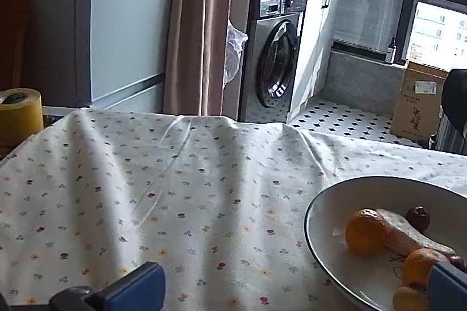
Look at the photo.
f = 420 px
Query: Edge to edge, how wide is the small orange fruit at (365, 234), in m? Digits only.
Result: 0.035
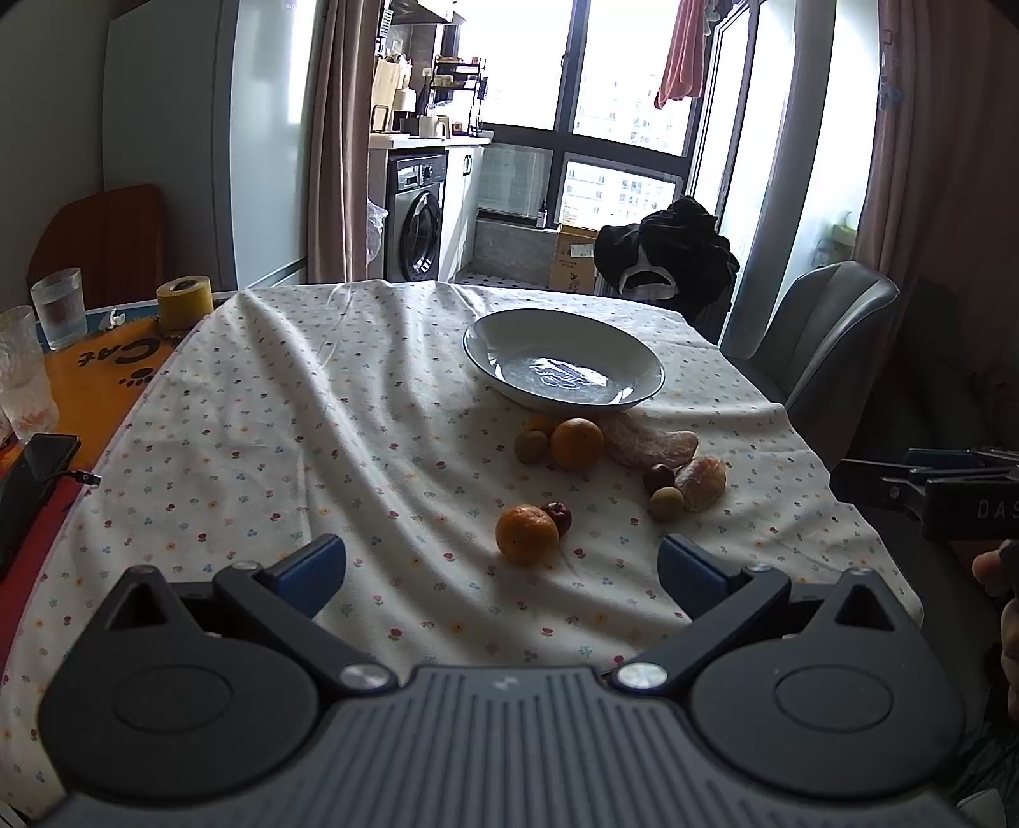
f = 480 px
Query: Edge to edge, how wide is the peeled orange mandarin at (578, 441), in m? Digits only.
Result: 0.043
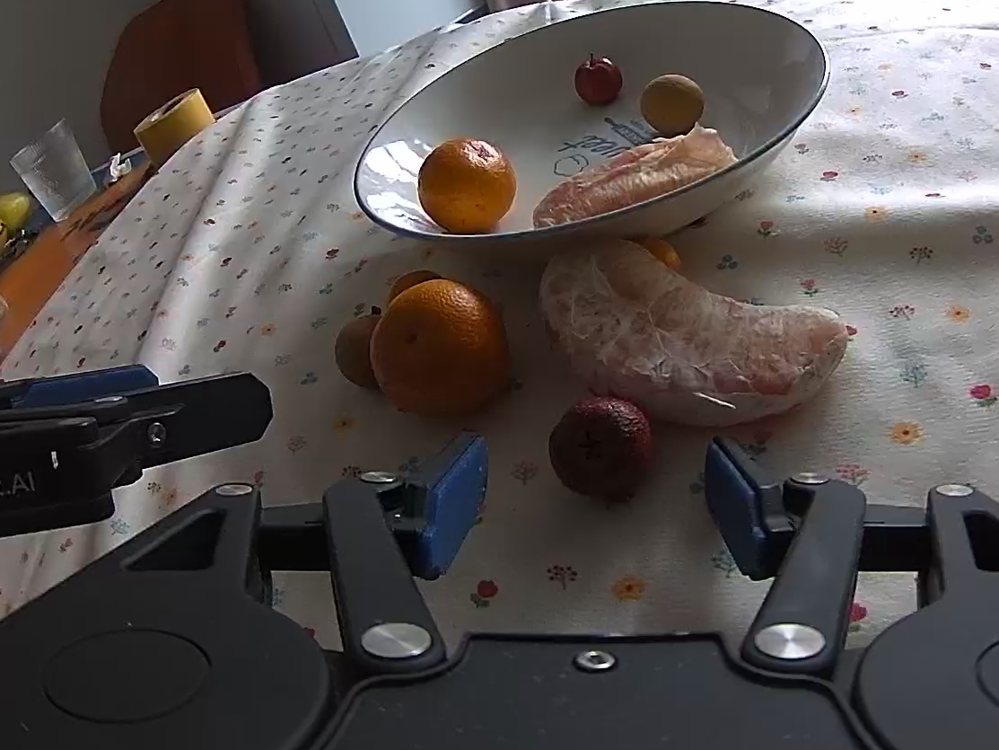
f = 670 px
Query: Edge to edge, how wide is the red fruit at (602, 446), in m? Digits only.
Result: 0.026
